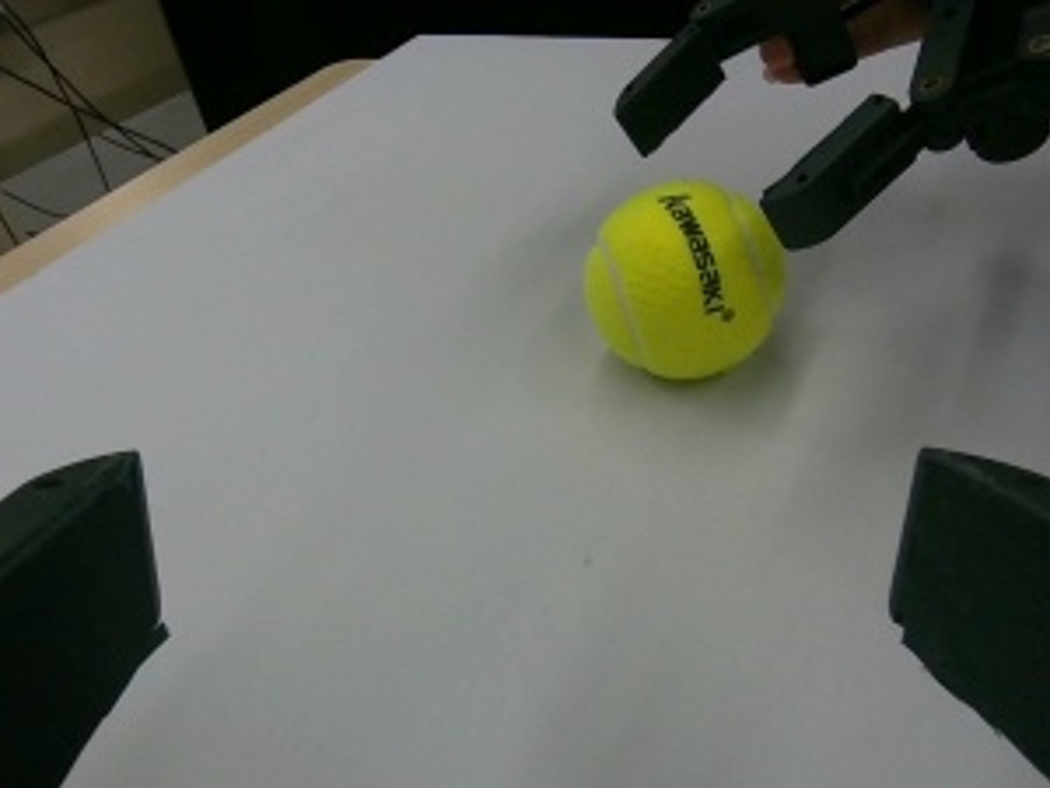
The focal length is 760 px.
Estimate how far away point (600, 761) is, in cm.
18.1
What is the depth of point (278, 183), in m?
0.479
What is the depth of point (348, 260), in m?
0.389
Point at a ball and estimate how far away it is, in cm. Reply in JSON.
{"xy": [687, 281], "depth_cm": 23.5}
